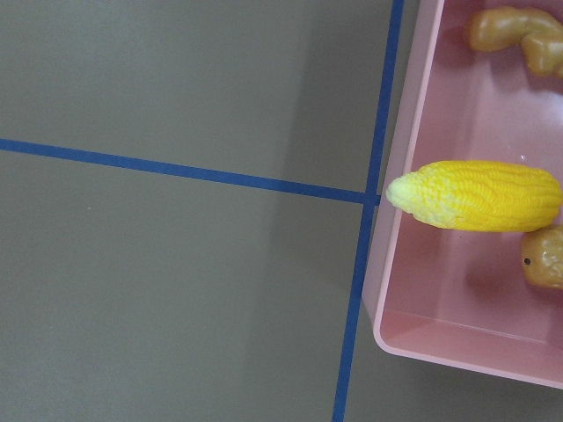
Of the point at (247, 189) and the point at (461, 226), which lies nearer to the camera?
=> The point at (461, 226).
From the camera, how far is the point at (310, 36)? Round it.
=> Around 36 cm.
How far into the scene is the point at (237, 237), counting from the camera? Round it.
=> Around 36 cm.
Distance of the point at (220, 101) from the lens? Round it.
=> Around 36 cm.
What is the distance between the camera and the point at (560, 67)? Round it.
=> Around 34 cm.
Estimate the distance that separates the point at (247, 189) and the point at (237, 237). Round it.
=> Around 4 cm.
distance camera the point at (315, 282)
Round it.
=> Around 36 cm.
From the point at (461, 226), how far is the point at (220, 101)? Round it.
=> Around 23 cm.
